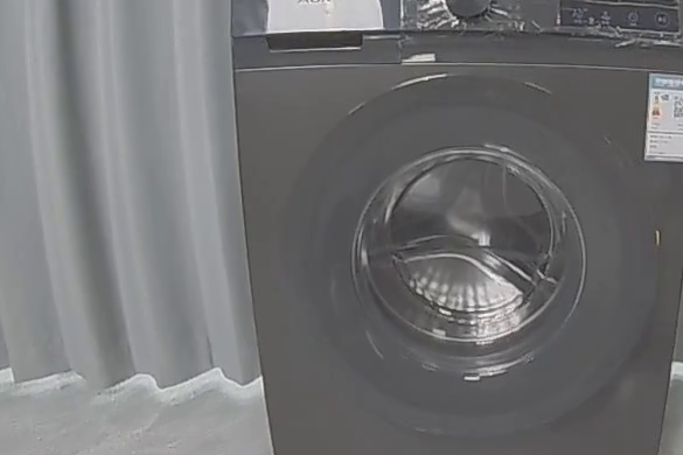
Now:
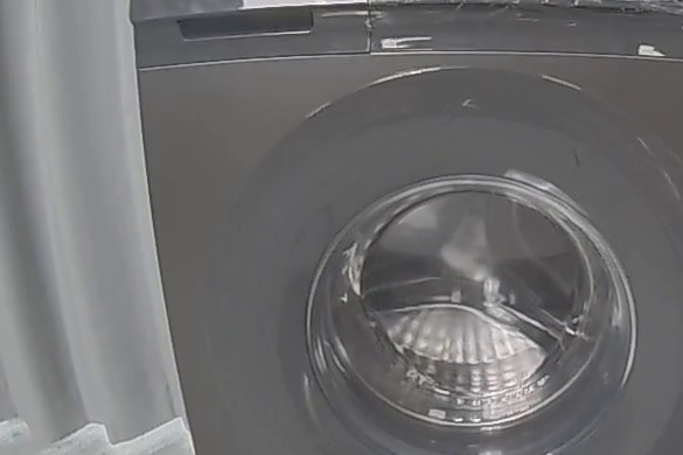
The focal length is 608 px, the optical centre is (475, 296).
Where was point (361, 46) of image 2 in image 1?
[392, 58]
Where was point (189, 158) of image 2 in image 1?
[269, 135]
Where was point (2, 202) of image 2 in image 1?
[70, 179]
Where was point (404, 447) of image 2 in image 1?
[416, 353]
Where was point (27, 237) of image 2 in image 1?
[90, 209]
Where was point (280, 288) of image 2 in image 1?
[334, 227]
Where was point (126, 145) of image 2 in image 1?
[180, 132]
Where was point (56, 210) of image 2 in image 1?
[119, 186]
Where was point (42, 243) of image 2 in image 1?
[103, 215]
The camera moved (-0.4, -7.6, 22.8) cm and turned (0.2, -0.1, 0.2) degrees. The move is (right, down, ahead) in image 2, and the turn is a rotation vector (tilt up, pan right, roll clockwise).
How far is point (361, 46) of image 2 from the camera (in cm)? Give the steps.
Match in image 1: (392, 58)
Lens distortion: too large to triangulate
Depth by eye ≈ 47.7 cm
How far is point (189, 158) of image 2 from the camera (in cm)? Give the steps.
Match in image 1: (269, 135)
Lens distortion: too large to triangulate
Depth by eye ≈ 50.9 cm
